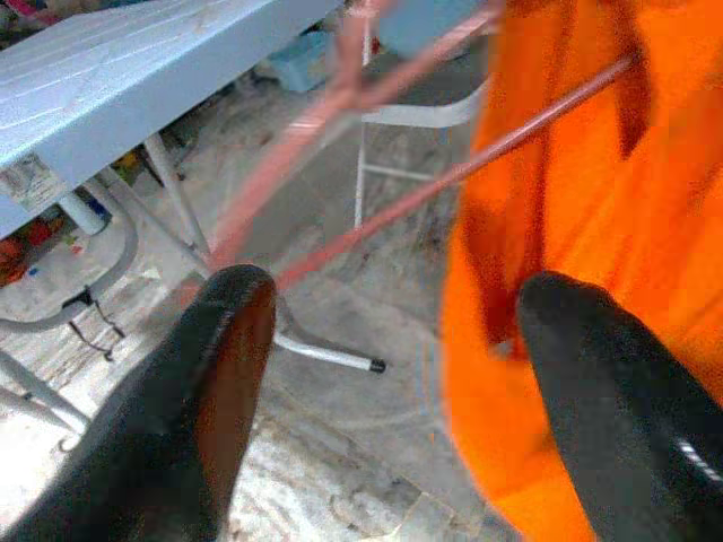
At what distance from the camera does the point at (416,474) appear? Give it in mm. Tell me briefly.
Looks like 813 mm.

please estimate depth for the point at (285,428)
Give it in mm. Tell me briefly.
Depth: 938 mm.

What is the depth value of the point at (271,330)? Give it in mm. Tell me briefly.
Around 101 mm.

